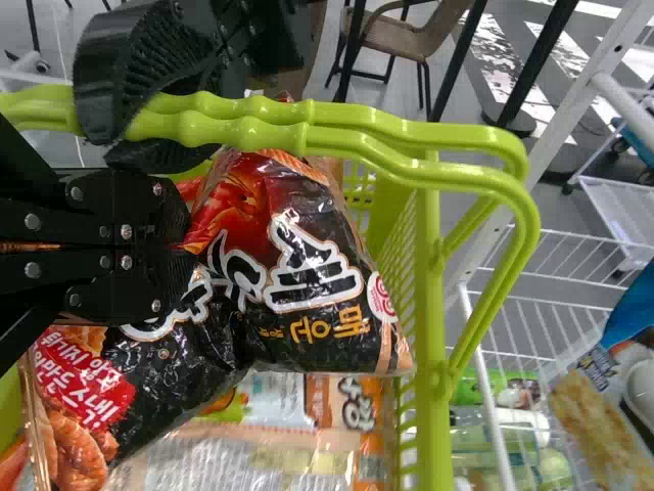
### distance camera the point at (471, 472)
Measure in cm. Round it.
About 59 centimetres.

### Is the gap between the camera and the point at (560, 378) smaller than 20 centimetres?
No.

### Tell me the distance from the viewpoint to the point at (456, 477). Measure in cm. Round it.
The point at (456, 477) sits about 59 centimetres away.

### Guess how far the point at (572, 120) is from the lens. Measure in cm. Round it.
Its depth is about 33 centimetres.

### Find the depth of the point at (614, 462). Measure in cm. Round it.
It's 35 centimetres away.

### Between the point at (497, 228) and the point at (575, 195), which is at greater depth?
The point at (575, 195) is more distant.

